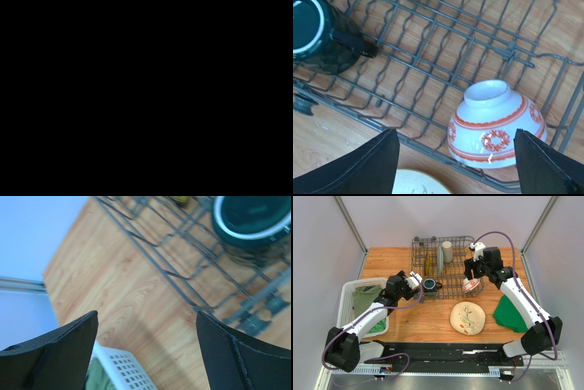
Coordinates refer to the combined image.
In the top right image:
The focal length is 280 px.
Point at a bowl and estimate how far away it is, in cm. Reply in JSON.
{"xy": [488, 123], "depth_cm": 27.6}
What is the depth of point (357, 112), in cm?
37.9
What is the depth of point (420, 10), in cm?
39.6
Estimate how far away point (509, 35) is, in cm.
39.0
